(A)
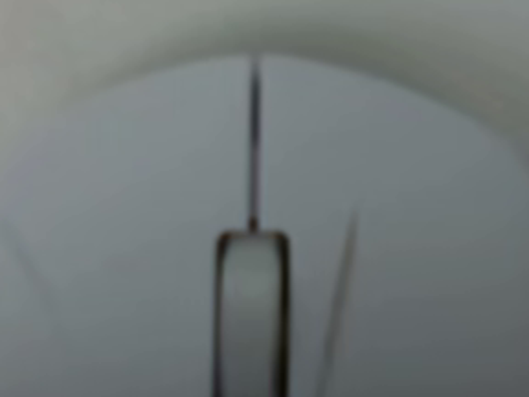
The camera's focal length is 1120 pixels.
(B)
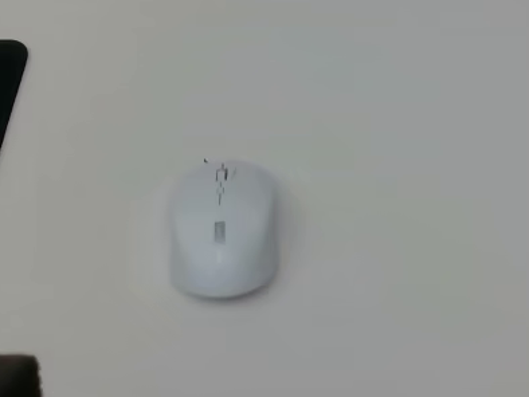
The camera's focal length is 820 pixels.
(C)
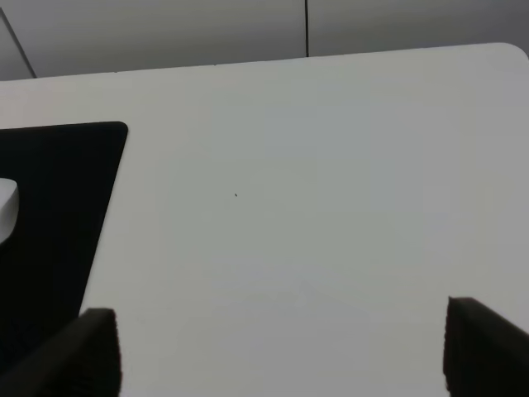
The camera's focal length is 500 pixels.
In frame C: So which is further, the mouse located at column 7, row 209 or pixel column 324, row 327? The mouse located at column 7, row 209
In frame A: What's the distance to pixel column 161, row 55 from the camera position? ~0.115 m
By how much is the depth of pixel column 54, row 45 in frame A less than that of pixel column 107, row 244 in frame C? 0.367 m
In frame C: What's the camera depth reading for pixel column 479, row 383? ~0.102 m
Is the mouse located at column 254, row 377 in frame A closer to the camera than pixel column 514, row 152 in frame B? Yep
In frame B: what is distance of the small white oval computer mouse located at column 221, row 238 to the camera ~0.432 m
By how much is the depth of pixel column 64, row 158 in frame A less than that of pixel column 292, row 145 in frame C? 0.449 m
